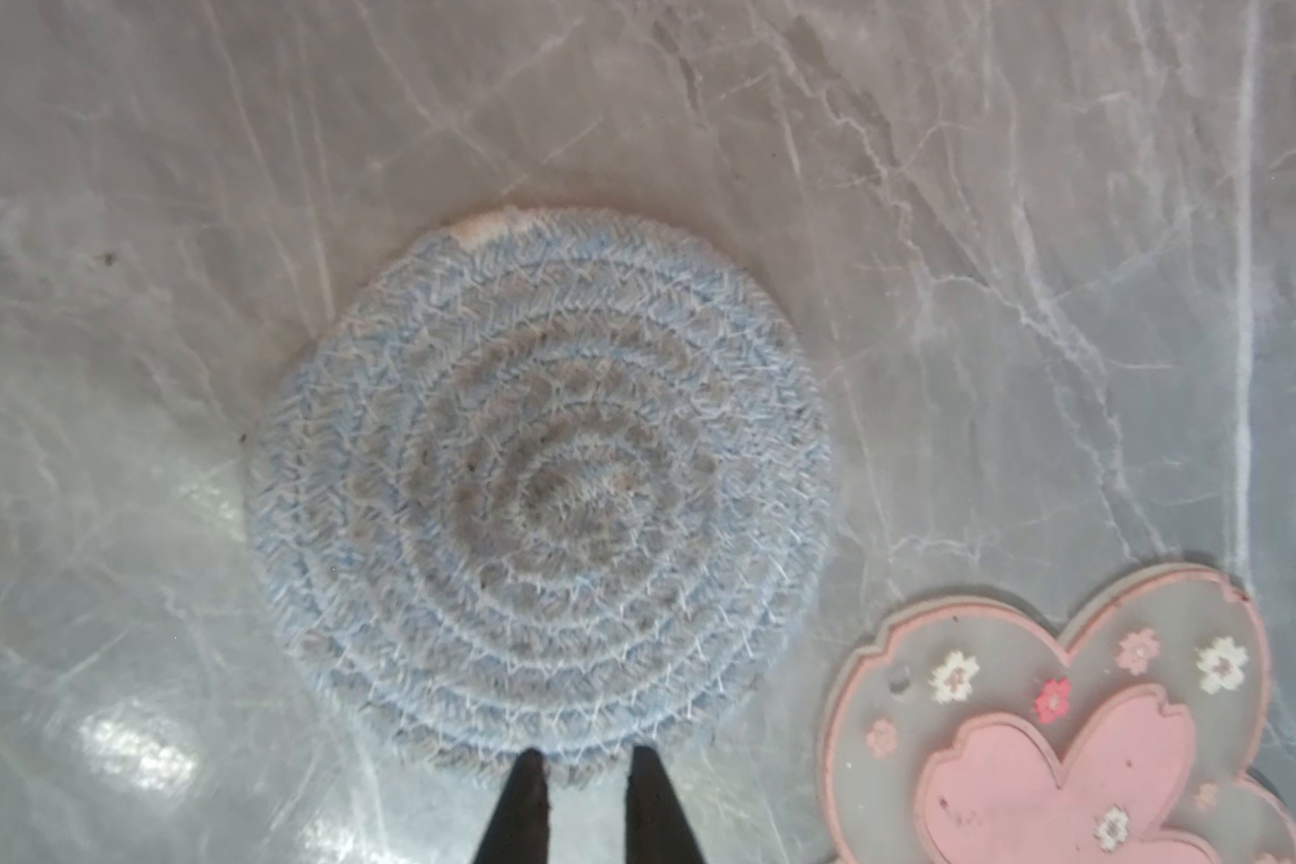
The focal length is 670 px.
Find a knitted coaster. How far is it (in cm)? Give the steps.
Location: (535, 490)
Edges: (363, 713), (743, 272)
Span in the image = √((743 − 363)² + (713 − 272)²) = 582 px
Real span ≈ 10.6 cm
Distance = focal length × real span ÷ span in the image = 670 × 10.6 ÷ 582 = 12.2 cm
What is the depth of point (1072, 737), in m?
0.159
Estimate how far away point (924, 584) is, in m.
0.148
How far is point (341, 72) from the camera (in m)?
0.114
